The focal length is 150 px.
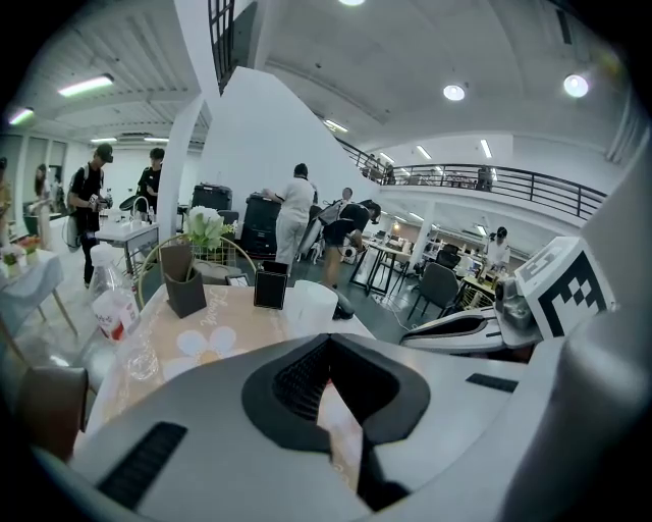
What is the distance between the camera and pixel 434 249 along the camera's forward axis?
402.9cm

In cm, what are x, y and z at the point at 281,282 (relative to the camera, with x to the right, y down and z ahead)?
(-12.3, 6.2, 40.6)

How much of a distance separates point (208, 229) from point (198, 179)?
2770mm

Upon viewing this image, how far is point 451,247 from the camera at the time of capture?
2373 mm

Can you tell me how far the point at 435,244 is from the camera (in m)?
3.94

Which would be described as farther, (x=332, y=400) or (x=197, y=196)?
(x=197, y=196)

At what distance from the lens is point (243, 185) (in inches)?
92.71

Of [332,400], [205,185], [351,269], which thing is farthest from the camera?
[351,269]

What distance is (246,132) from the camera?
6.707ft

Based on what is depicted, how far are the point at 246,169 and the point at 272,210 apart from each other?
96.4 cm

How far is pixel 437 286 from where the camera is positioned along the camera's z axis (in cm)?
143.1

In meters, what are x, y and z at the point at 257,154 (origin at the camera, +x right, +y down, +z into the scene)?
(-1.237, -1.883, 2.285)

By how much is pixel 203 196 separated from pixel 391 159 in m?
5.60

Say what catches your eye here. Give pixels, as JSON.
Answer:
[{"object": "bottle", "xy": [110, 306]}]

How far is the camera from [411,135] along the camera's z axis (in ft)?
11.64

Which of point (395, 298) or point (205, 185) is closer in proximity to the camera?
point (205, 185)

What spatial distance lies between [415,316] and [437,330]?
228.7 cm

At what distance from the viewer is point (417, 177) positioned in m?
4.28
